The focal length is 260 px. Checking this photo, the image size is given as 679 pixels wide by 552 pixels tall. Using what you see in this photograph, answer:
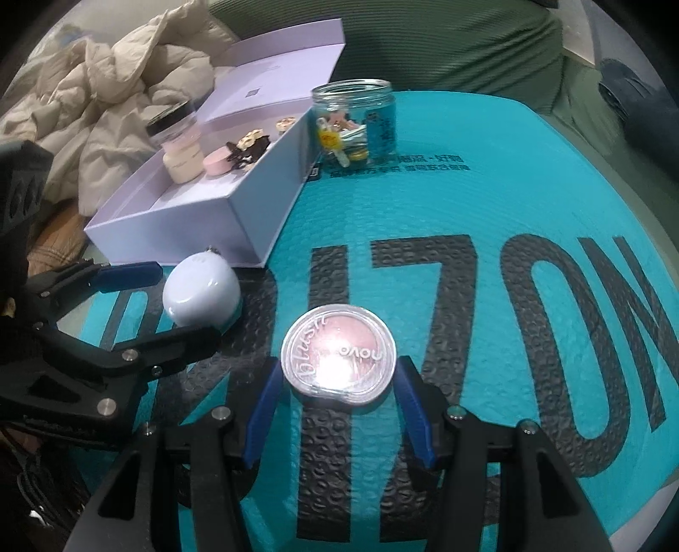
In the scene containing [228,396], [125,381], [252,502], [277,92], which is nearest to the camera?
[125,381]

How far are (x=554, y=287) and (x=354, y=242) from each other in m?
0.144

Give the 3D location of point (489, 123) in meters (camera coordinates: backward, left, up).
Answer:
(-0.263, -0.217, 0.241)

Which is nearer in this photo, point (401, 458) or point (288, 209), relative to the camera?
point (401, 458)

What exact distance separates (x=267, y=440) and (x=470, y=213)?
20.2 centimetres

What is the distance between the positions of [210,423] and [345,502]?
72 millimetres

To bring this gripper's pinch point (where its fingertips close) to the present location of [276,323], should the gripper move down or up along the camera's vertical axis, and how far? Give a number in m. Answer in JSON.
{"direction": "up", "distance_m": 0.020}

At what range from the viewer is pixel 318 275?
0.164m

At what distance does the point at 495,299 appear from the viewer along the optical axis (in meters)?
0.134

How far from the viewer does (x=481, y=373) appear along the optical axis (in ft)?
0.374

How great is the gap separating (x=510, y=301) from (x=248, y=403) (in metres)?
0.148

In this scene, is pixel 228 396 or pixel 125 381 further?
pixel 228 396

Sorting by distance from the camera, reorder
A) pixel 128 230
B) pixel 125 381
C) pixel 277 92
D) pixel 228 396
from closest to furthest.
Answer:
pixel 125 381, pixel 228 396, pixel 128 230, pixel 277 92

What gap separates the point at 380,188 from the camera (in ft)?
0.672

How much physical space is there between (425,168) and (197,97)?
38.6cm

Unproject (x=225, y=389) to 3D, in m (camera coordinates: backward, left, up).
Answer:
(-0.132, 0.062, -0.054)

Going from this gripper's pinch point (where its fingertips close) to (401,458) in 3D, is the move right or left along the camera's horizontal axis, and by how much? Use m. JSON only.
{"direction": "right", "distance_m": 0.028}

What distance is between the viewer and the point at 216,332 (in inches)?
4.45

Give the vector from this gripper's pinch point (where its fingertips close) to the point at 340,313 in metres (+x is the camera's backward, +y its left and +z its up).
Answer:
(-0.005, -0.001, 0.027)

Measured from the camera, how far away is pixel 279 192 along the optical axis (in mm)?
181

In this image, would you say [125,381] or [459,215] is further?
[459,215]

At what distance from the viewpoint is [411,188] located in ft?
0.653

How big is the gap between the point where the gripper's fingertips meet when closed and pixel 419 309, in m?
0.054

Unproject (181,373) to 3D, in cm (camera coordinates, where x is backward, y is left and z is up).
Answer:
(-14.0, 9.8, -5.0)

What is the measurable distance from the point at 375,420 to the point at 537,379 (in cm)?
9.1

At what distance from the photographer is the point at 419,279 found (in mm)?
151

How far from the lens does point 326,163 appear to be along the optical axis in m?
0.236
